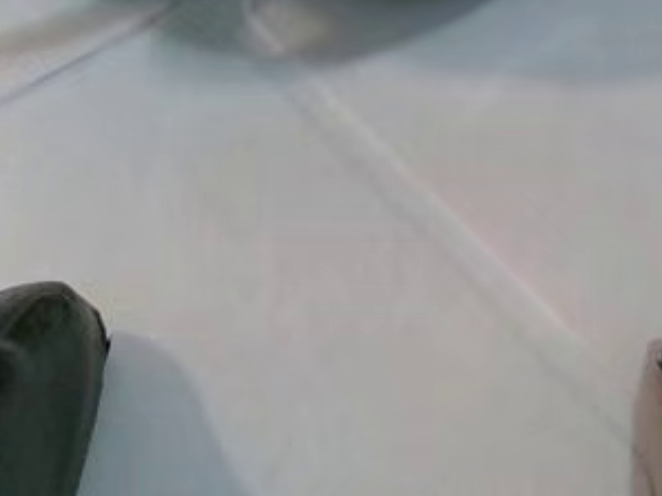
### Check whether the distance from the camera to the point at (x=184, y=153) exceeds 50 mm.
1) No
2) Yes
2

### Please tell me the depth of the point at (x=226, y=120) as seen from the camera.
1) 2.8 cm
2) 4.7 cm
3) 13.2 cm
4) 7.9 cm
3

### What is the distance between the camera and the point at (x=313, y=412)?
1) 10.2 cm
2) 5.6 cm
1

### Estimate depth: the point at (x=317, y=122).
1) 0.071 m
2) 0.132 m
2

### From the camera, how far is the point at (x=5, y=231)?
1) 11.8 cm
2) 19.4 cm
1

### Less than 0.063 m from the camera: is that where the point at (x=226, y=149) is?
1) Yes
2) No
2

